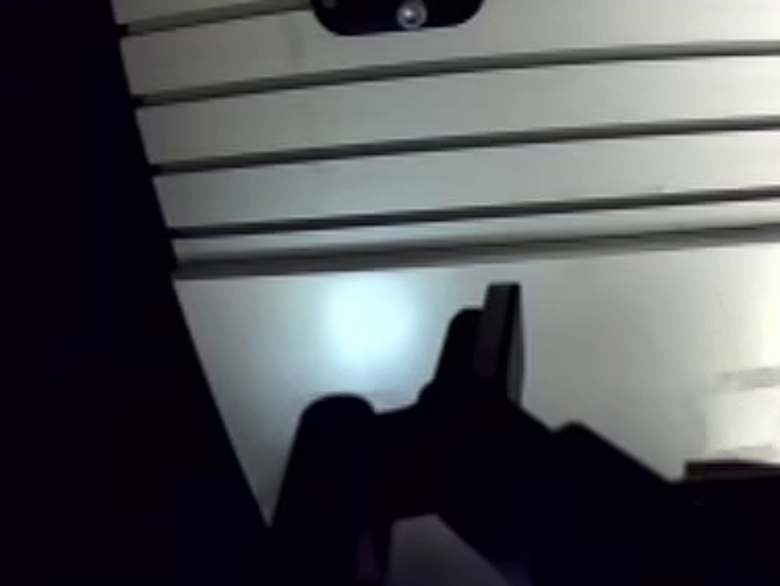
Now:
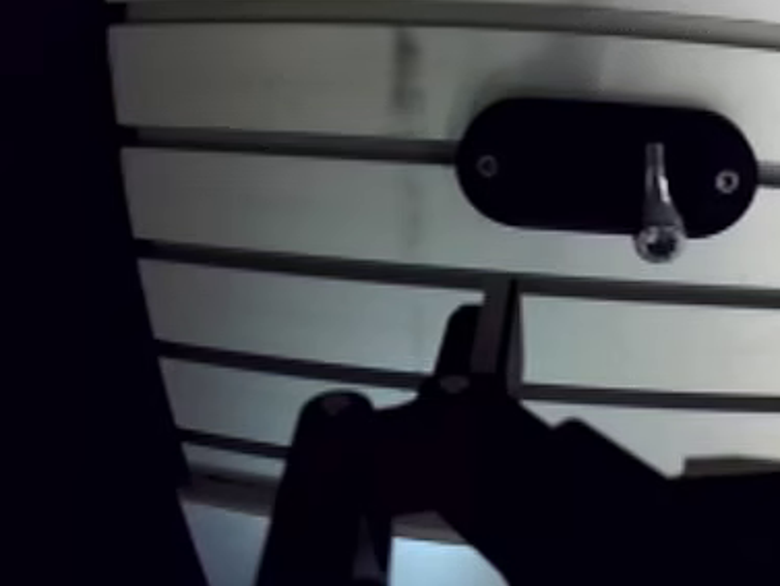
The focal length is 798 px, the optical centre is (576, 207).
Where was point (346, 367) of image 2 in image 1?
[271, 152]
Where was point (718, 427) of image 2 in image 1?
[510, 158]
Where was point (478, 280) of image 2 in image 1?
[340, 78]
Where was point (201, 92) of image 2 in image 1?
out of view
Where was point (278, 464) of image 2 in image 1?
[236, 240]
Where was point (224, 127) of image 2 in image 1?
[180, 12]
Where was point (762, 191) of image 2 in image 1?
out of view
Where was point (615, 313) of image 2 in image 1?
[424, 85]
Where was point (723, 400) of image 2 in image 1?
[509, 139]
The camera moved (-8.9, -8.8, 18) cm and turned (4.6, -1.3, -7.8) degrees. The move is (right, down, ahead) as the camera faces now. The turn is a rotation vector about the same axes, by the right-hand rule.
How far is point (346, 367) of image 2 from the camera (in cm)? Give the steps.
Same point in image 1: (271, 152)
Lens distortion: too large to triangulate
Depth ~ 32.2 cm
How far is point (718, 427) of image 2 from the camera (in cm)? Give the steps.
Same point in image 1: (510, 158)
Lens distortion: too large to triangulate
Depth ~ 32.3 cm
